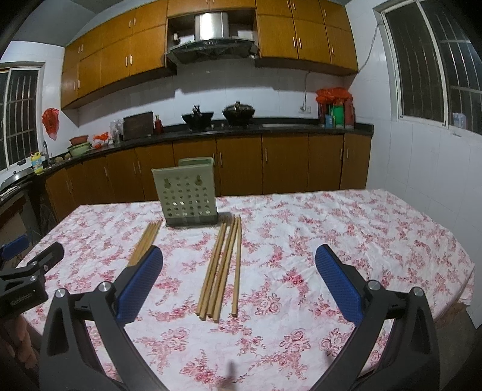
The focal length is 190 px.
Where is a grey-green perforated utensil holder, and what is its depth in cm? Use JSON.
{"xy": [186, 193], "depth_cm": 39.4}
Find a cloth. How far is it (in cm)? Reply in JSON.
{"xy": [290, 330], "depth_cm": 18.2}
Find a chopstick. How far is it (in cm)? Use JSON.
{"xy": [238, 250], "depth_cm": 34.0}
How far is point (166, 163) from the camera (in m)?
1.54
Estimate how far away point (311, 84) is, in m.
1.79
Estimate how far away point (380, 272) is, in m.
0.23
